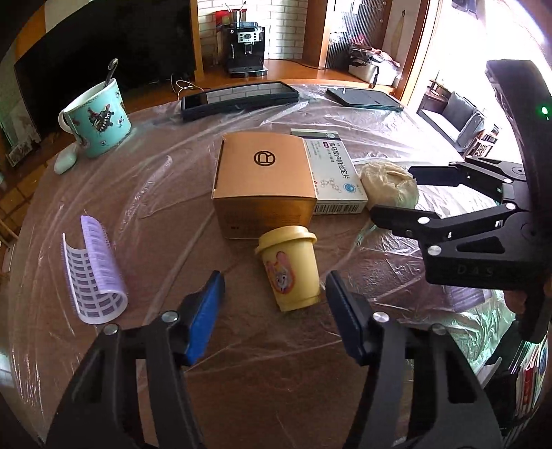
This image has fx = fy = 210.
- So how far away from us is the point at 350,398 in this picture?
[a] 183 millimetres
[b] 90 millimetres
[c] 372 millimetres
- [b] 90 millimetres
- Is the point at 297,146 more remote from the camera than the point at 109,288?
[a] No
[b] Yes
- [b] Yes
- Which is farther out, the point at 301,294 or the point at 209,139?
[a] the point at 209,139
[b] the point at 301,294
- [a] the point at 209,139
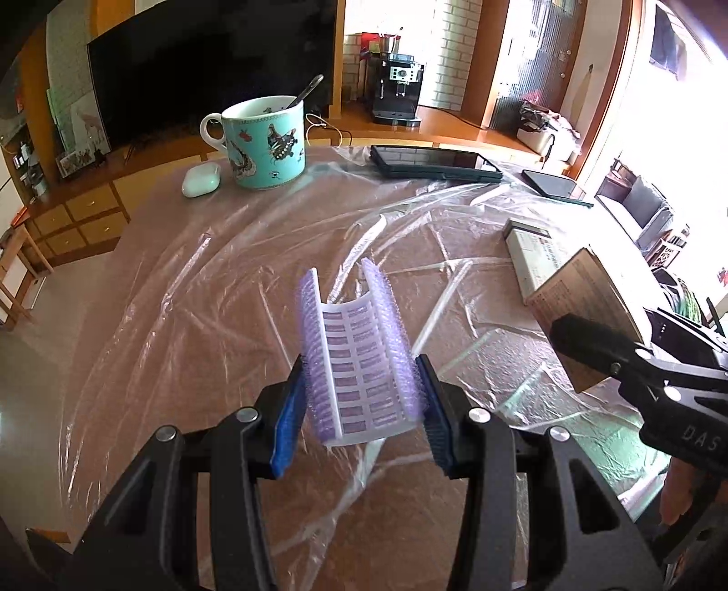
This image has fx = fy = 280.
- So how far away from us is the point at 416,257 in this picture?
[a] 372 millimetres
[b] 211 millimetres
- [b] 211 millimetres
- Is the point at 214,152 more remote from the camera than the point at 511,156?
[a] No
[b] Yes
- [a] No
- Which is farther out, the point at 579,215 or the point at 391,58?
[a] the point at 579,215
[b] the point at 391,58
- [b] the point at 391,58
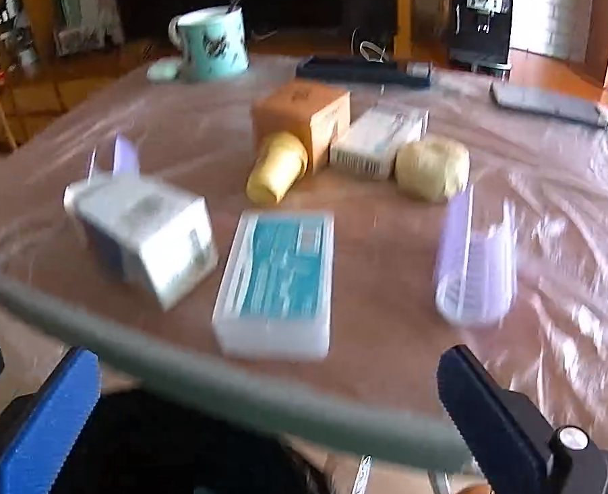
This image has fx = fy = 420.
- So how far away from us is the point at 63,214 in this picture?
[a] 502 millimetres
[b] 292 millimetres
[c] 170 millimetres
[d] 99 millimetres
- [b] 292 millimetres
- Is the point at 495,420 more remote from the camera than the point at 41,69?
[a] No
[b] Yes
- [a] No
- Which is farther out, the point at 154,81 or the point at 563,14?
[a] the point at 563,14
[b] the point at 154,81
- [a] the point at 563,14
